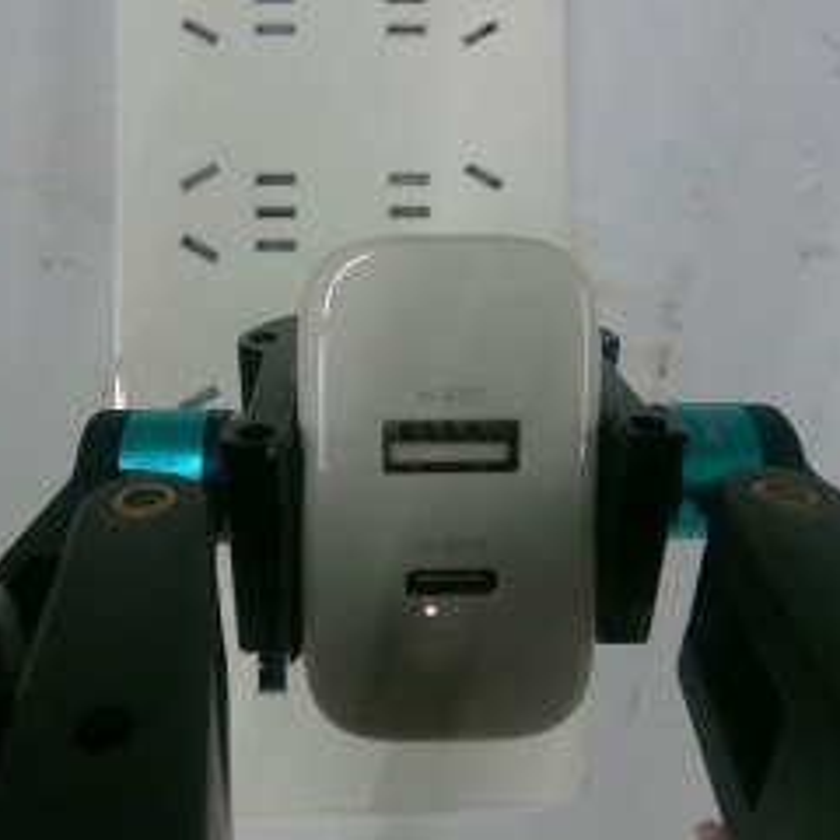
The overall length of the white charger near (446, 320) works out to 6.0 cm.
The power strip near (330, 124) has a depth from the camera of 14.5 cm.
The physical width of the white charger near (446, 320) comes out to 3.4 cm.
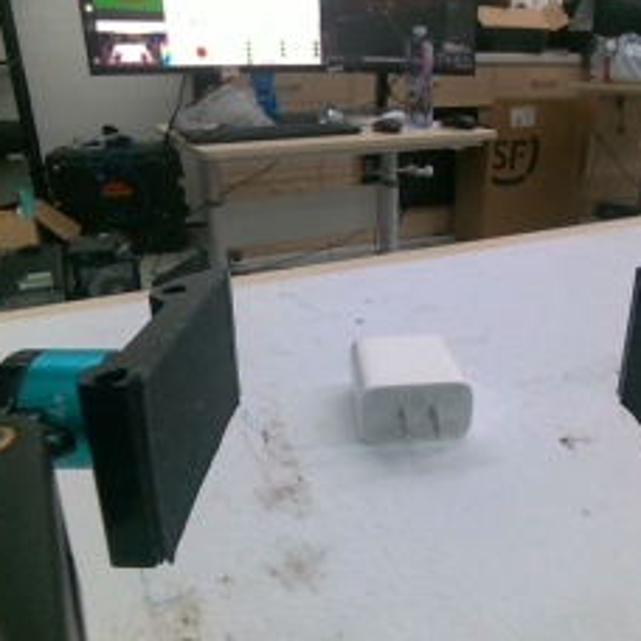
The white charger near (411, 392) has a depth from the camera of 25.0 cm.
